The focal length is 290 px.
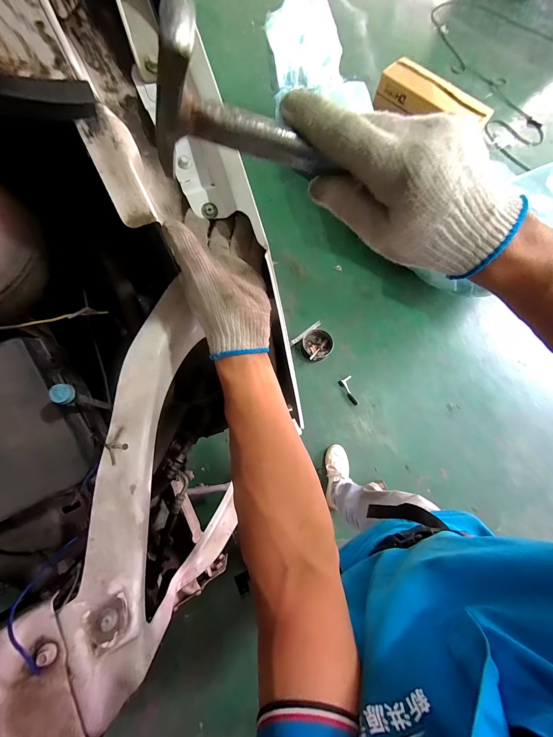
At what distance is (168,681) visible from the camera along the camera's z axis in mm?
1057

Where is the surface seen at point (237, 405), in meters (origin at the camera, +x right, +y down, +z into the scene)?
(-0.039, 0.036, 0.288)

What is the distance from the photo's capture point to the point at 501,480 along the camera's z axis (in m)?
1.41

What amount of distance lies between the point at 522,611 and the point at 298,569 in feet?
0.54

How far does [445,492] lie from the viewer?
4.530ft

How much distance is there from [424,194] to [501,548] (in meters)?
0.32

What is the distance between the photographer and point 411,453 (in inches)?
56.40

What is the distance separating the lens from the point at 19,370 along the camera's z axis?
29.9 cm

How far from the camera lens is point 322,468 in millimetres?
1379

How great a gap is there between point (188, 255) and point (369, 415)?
137.3 cm

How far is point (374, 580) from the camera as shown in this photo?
329 mm

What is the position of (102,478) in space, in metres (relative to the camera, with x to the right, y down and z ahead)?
(-0.171, 0.108, 0.286)

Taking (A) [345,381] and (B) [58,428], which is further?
(A) [345,381]

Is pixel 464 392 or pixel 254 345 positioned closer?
pixel 254 345

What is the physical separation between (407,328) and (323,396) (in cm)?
64.9

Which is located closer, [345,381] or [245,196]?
[245,196]

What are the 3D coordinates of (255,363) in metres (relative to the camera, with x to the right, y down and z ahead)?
(-0.021, -0.005, 0.298)

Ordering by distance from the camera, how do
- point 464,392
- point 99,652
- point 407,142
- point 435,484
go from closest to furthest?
point 407,142
point 99,652
point 435,484
point 464,392

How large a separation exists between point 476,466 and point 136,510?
5.426ft

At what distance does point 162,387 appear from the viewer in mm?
329

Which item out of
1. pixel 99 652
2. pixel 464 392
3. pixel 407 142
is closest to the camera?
pixel 407 142

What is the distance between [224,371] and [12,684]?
32.5cm

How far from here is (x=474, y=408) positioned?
1.53m
